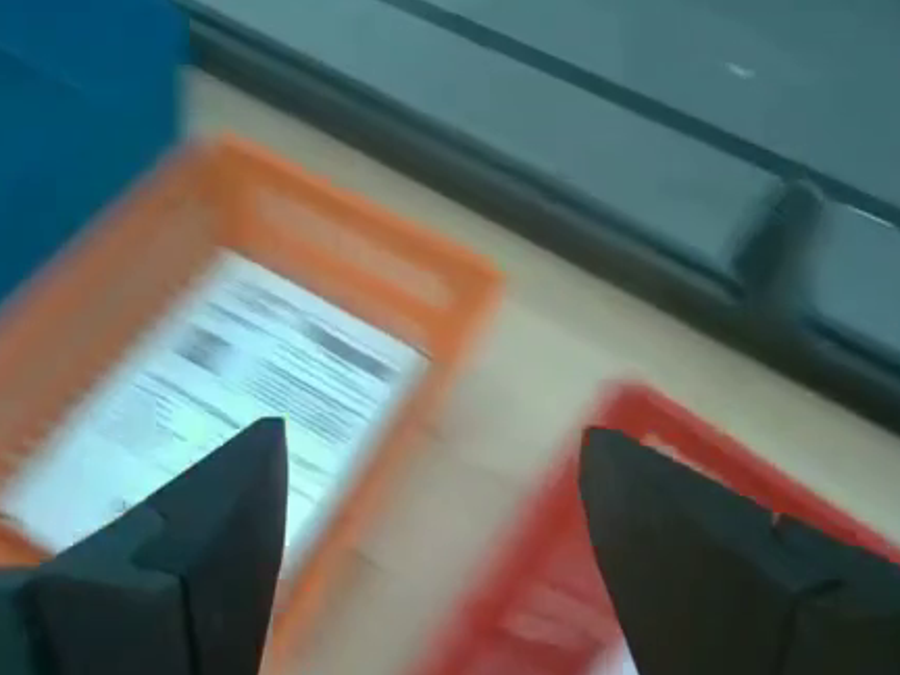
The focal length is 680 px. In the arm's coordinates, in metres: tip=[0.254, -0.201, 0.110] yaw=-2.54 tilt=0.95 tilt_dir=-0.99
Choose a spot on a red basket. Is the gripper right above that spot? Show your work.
Red basket: at (703, 426)
Going straight down, the gripper lands at: (412, 620)
Gap right in the picture ≈ 0.078 m
Gap up in the picture ≈ 0.040 m
Picture right, in the arm's axes = (cos(yaw), sin(yaw)) = (cos(-2.54), sin(-2.54)) = (-0.824, -0.566)
Picture up, in the arm's axes = (-sin(yaw), cos(yaw)) = (0.566, -0.824)
Move = gap right × picture right + gap up × picture up = 0.078 × (-0.824, -0.566) + 0.040 × (0.566, -0.824) = (-0.042, -0.077) m
Goal = tip + move = (0.254, -0.201) + (-0.042, -0.077) = (0.212, -0.278) m
Distance to move = √((-0.042)² + (-0.077)²) = 0.088 m
Lined up (within 0.02 m)? 0.088 ≥ 0.02, so no
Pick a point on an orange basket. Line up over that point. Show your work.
Orange basket: at (351, 253)
Going straight down, the gripper lands at: (412, 620)
Gap right in the picture ≈ -0.022 m
Gap up in the picture ≈ 0.113 m
Picture right, in the arm's axes = (cos(yaw), sin(yaw)) = (cos(-2.54), sin(-2.54)) = (-0.824, -0.566)
Picture up, in the arm's axes = (-sin(yaw), cos(yaw)) = (0.566, -0.824)
Move = gap right × picture right + gap up × picture up = -0.022 × (-0.824, -0.566) + 0.113 × (0.566, -0.824) = (0.082, -0.081) m
Goal = tip + move = (0.254, -0.201) + (0.082, -0.081) = (0.336, -0.282) m
Distance to move = √(0.082² + (-0.081)²) = 0.115 m
Already lined up (within 0.02 m)? 0.115 ≥ 0.02, so no
